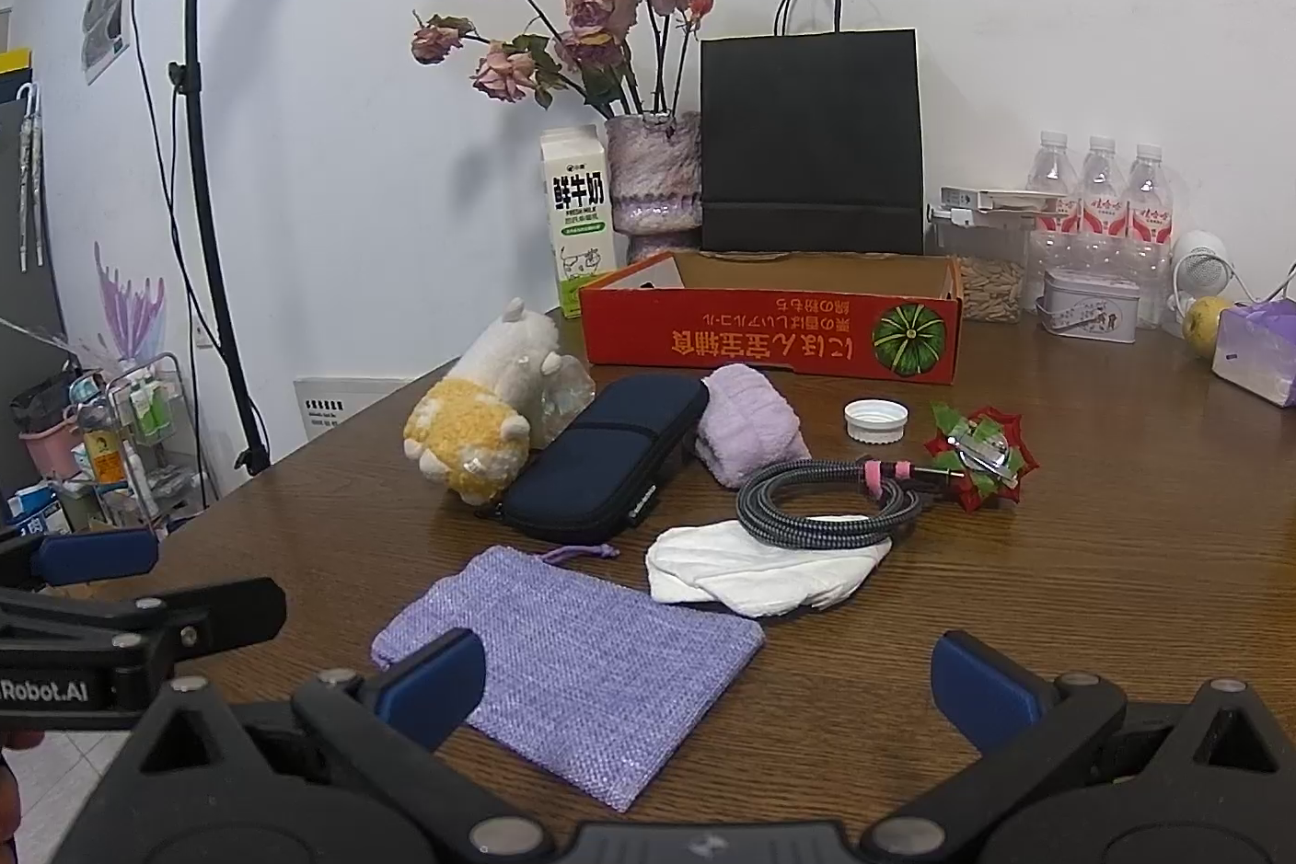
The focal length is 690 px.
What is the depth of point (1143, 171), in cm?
63.1
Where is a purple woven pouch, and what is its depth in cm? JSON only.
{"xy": [572, 667], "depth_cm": 25.3}
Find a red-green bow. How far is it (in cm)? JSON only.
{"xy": [981, 446], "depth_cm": 34.2}
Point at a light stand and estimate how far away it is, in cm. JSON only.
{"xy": [203, 179], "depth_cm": 65.6}
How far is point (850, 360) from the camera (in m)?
0.532
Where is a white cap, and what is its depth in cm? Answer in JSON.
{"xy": [877, 420], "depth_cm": 41.9}
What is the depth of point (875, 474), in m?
0.351
